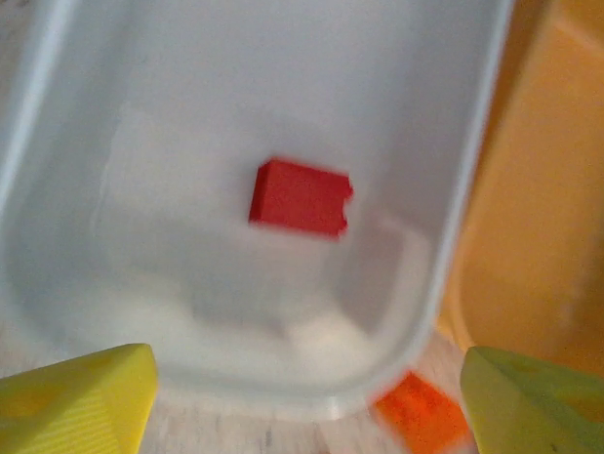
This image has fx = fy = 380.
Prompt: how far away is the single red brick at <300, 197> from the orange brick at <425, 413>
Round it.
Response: 12 cm

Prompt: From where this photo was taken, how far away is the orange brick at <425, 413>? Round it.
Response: 18 cm

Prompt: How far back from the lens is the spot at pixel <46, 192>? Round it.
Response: 14 cm

